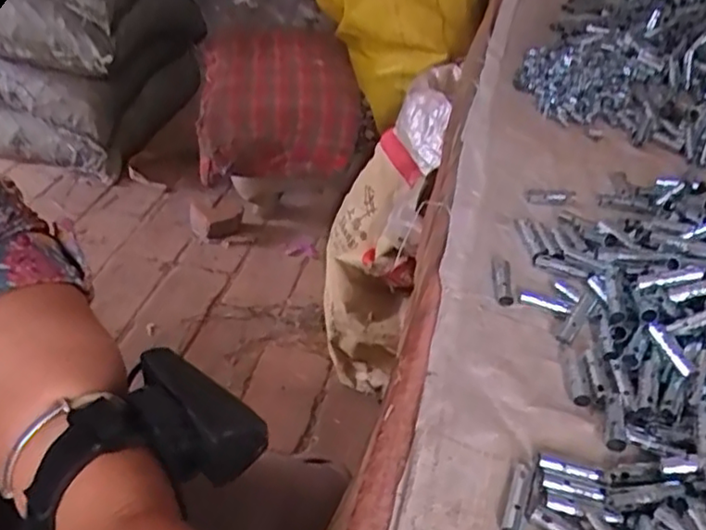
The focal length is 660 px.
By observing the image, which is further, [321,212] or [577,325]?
[321,212]

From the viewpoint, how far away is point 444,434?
368 millimetres

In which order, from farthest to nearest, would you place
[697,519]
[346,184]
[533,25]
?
[346,184]
[533,25]
[697,519]

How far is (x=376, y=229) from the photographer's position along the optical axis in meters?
0.968

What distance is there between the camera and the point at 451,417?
0.377 meters

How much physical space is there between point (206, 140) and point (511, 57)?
49.8 cm

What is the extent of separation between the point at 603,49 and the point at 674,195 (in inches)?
8.51

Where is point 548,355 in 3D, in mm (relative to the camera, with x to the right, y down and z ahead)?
(125, 58, 422)

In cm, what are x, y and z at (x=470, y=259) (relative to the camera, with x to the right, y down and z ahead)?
(8.5, -0.4, 48.0)

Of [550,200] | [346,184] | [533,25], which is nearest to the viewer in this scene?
[550,200]

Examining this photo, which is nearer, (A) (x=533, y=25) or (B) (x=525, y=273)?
(B) (x=525, y=273)

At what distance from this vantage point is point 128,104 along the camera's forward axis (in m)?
1.253

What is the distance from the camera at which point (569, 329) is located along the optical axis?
43.6 cm

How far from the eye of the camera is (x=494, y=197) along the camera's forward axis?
0.539 m

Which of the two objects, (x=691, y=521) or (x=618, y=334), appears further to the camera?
(x=618, y=334)

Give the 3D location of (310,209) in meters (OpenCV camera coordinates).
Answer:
(-0.078, -0.102, 1.216)

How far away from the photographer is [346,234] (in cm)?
102.7

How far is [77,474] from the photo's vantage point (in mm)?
259

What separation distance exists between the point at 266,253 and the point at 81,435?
88.5 cm

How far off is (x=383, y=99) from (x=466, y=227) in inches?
24.77

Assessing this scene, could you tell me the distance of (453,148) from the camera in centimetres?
59.7

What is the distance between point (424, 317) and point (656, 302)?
0.488 feet

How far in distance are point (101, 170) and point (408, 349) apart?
961 mm
